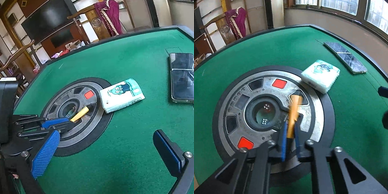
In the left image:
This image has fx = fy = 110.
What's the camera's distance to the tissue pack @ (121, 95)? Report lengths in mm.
205 millimetres
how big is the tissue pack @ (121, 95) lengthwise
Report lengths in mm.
77 millimetres
